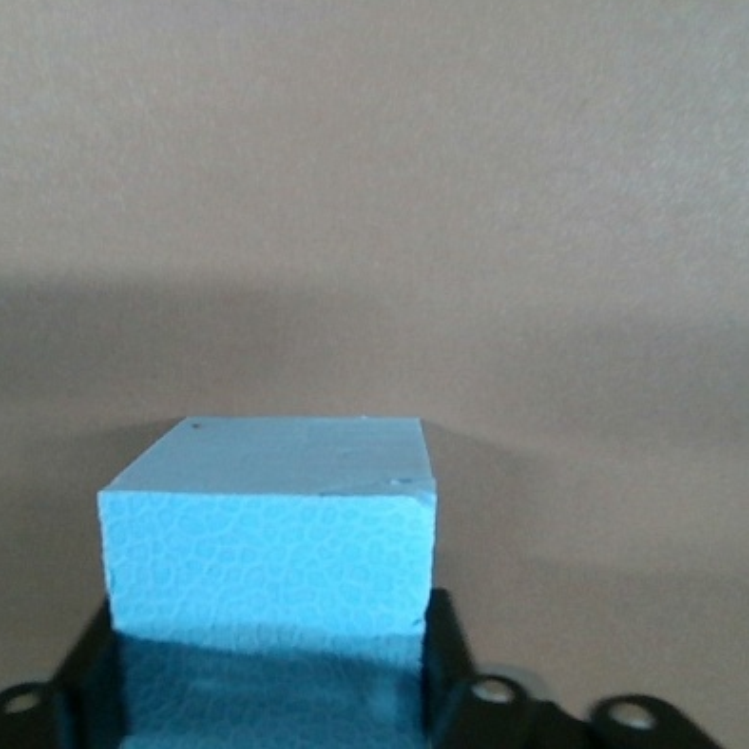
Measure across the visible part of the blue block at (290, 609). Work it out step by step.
True size ≈ 5.7 cm
Edge pixels: (111, 609), (424, 609)
Size in pixels = 424 - 111 = 313 px
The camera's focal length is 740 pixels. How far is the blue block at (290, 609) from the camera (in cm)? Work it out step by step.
Distance = focal length * true size / size in pixels = 740 * 5.7 / 313 = 13.5 cm
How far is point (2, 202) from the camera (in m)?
0.18
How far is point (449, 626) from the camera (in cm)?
13.8
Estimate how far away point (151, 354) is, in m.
0.18
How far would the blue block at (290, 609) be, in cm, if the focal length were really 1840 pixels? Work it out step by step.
Distance = focal length * true size / size in pixels = 1840 * 5.7 / 313 = 33.5 cm
